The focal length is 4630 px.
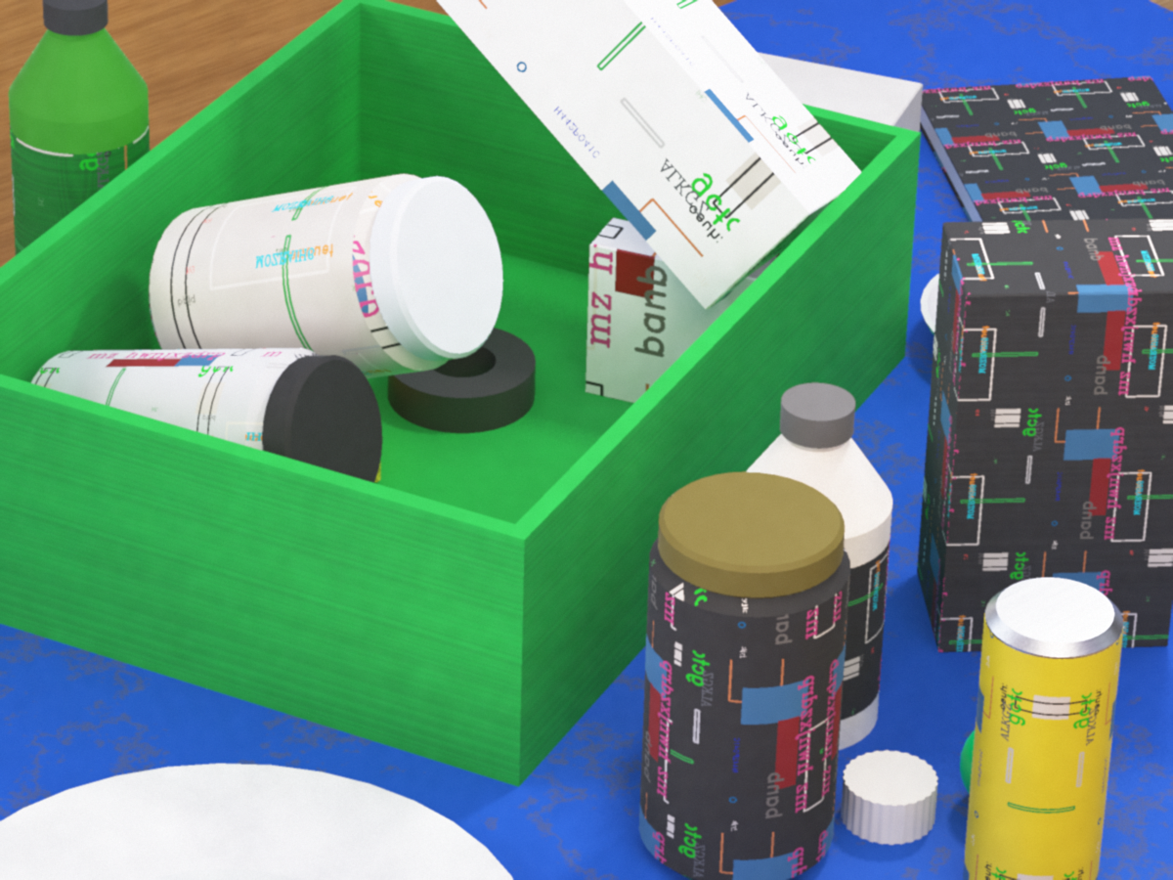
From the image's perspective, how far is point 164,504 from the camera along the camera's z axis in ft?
6.279

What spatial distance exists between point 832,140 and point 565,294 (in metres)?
0.186

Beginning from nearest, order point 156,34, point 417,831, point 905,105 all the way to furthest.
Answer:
point 417,831 < point 905,105 < point 156,34

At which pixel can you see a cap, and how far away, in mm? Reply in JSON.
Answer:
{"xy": [889, 797], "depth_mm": 1864}

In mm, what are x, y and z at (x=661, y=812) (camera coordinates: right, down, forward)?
(30, 147, 1833)

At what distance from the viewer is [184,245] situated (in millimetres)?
2045

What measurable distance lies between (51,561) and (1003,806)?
16.93 inches

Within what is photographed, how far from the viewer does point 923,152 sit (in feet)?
7.824

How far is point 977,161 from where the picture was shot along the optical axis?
2.347 meters

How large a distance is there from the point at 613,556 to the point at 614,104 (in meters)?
0.252

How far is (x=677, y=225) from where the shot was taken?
2084mm

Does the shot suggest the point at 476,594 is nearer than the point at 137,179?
Yes

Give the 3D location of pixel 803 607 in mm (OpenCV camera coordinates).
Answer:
(83, 64, 1772)

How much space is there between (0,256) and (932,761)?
0.771m

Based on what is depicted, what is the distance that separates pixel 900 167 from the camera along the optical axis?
2129 millimetres

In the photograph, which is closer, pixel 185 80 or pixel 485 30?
pixel 485 30

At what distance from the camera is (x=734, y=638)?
1.772 metres

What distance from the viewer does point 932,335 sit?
87.50 inches
